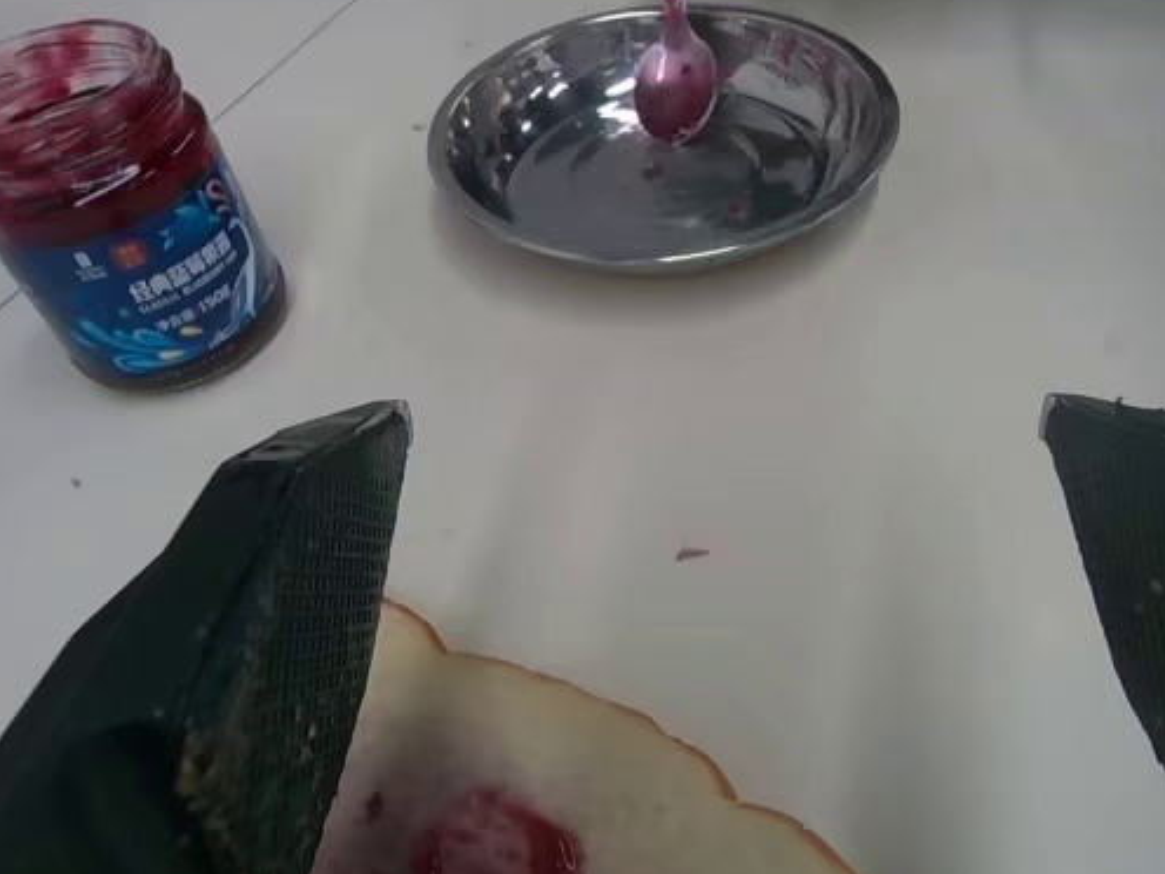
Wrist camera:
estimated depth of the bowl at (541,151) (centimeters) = 30.2
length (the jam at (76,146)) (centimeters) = 9.0
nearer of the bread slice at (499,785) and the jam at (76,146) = bread slice
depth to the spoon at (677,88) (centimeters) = 29.7
